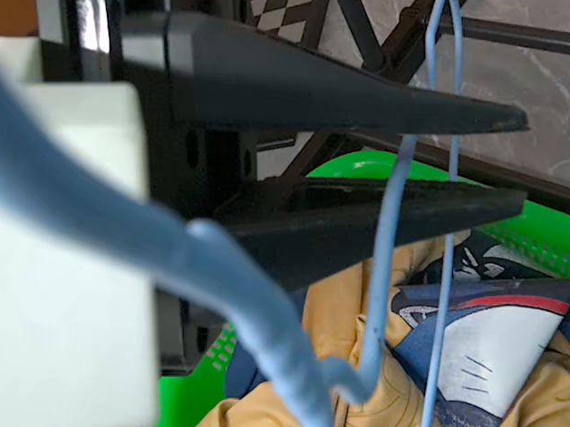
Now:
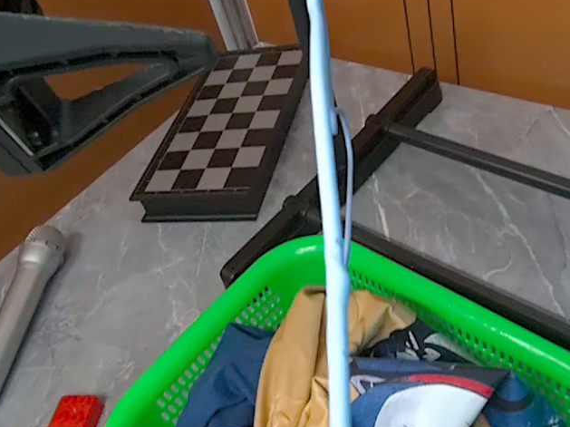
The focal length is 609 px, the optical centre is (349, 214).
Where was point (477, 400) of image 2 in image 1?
[550, 318]
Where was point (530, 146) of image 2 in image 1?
out of view
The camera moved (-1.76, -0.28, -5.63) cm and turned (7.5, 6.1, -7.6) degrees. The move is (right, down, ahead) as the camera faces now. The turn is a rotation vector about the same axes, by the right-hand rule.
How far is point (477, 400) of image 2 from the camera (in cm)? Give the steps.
Match in image 1: (550, 318)
Lens distortion: small, but non-square pixels can throw off triangulation
Depth ≈ 37.4 cm
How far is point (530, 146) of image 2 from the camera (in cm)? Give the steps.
Match in image 1: out of view, so can't triangulate
Depth ≈ 71.9 cm
